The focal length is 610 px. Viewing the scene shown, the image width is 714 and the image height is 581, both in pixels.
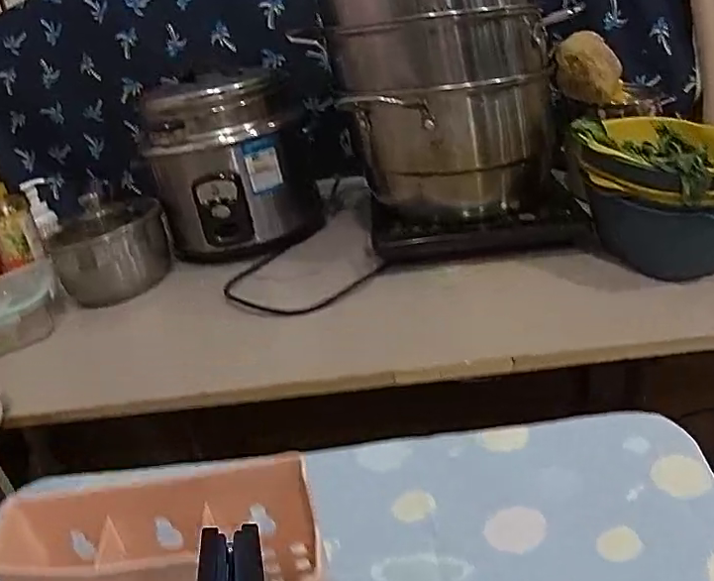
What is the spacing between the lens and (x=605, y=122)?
2.451ft

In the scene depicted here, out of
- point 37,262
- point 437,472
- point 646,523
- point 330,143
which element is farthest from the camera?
point 330,143

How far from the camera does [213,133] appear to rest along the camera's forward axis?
80.2 cm

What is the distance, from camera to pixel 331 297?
2.369 ft

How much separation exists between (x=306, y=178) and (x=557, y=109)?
15.32 inches

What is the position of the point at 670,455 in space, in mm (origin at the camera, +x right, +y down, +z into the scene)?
(271, 123, 457)

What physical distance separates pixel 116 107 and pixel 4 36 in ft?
0.911

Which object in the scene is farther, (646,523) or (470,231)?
(470,231)

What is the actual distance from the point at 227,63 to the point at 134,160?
0.922 feet

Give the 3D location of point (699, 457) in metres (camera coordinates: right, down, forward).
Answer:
(0.296, 0.123, 0.448)

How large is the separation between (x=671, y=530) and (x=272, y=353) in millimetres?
428

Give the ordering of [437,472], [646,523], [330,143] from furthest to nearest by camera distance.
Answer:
[330,143] → [437,472] → [646,523]

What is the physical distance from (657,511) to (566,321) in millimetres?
242

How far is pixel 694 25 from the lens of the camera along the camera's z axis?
838mm

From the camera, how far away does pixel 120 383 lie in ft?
2.099

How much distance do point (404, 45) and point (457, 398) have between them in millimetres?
392

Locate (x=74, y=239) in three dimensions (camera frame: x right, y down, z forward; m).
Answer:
(-0.394, -0.083, 0.807)

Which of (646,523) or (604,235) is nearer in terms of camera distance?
(646,523)

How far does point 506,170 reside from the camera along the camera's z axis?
0.727 meters

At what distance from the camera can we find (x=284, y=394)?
0.591 meters

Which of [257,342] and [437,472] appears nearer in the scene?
[437,472]

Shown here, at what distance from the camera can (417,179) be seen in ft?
2.442

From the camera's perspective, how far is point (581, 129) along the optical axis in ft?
2.318
